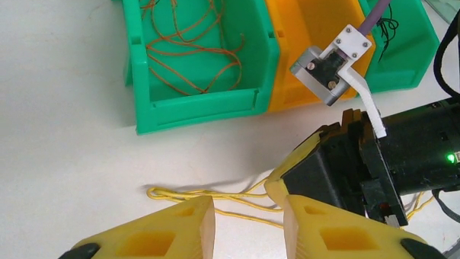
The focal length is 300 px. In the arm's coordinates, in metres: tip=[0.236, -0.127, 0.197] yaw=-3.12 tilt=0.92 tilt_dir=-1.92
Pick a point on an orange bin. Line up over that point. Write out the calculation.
Orange bin: pixel (305, 1)
Spot straight below the gripper: (155, 218)
Offset right in the image ≈ 0.157 m
Offset up in the image ≈ 0.259 m
Image right, in the arm's axes = (cos(yaw), sin(yaw)) = (cos(-3.12), sin(-3.12)) = (-1.000, -0.022)
Image up, in the arm's axes = (-sin(yaw), cos(yaw)) = (0.022, -1.000)
Move = offset right × image right + offset up × image up = 0.157 × (-1.000, -0.022) + 0.259 × (0.022, -1.000) = (-0.151, -0.262) m
Target = tip + move = (0.236, -0.127) + (-0.151, -0.262) = (0.085, -0.389) m
Distance to move = √((-0.151)² + (-0.262)²) = 0.302 m
Lined up before moving (within 0.02 m)? 0.302 ≥ 0.02, so no
